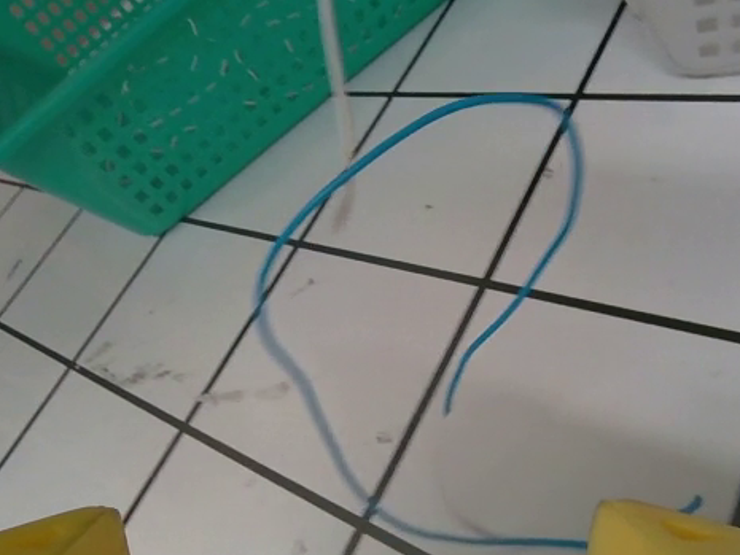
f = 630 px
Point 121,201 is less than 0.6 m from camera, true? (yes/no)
yes
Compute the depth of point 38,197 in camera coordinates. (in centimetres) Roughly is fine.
around 45 cm
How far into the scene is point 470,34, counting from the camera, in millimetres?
around 340 mm
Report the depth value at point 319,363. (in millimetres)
around 256 mm
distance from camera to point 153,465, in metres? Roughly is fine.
around 0.26 m
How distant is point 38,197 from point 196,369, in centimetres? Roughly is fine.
around 26 cm
